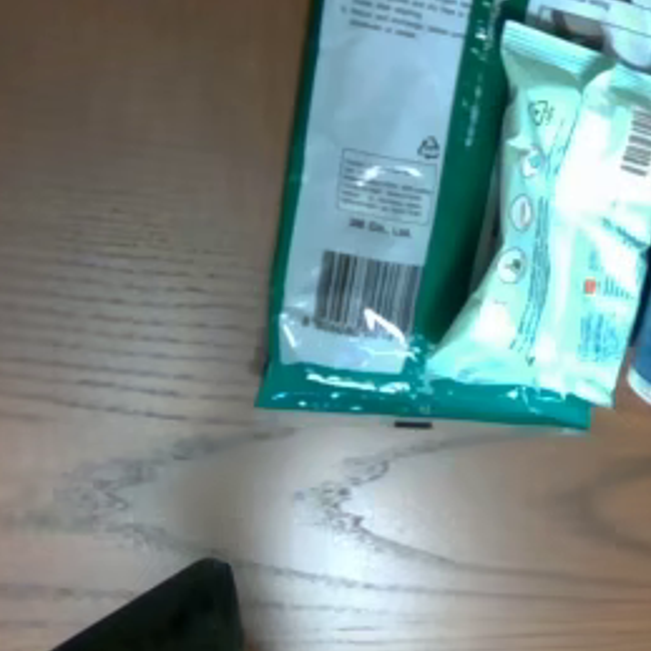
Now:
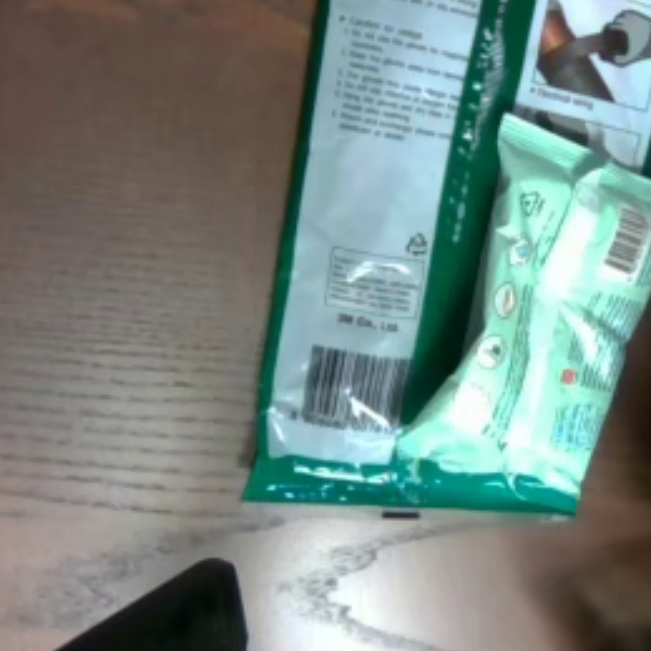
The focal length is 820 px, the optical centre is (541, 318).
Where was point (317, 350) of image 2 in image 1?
[329, 255]
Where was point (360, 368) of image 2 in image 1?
[372, 274]
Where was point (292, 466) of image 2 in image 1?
[305, 373]
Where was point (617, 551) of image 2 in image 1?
[631, 466]
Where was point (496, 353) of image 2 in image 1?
[517, 267]
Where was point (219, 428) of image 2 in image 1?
[232, 334]
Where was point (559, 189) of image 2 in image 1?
[568, 95]
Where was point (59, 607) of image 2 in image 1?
[76, 510]
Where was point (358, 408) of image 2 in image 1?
[370, 316]
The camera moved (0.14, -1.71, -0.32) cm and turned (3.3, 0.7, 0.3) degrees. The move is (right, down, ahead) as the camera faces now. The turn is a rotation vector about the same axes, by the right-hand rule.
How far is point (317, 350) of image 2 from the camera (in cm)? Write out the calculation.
Same point in image 1: (329, 255)
Lens distortion: small
Corrected for the turn = (329, 255) rotated by (-3.3, -0.7, -0.3) degrees = (319, 303)
Disparity in y = 303 - 350 = -47 px
Pixels from centre = 303 - 318 = -15 px
Depth = (focal length * move down - pixels from centre * move ahead) / disparity = (820 * (-1.71) - (-15) * (-0.32)) / (-47) = (-1402.2 - 4.8) / (-47) = -1407 / (-47) = 29.9 cm
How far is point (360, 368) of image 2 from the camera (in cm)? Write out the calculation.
Same point in image 1: (372, 274)
Lens distortion: small
Corrected for the turn = (372, 274) rotated by (-3.3, -0.7, -0.3) degrees = (362, 322)
Disparity in y = 322 - 368 = -46 px
Pixels from centre = 322 - 318 = 4 px
Depth = (focal length * move down - pixels from centre * move ahead) / disparity = (820 * (-1.71) - 4 * (-0.32)) / (-46) = (-1402.2 - (-1.28)) / (-46) = -1400.92 / (-46) = 30.5 cm
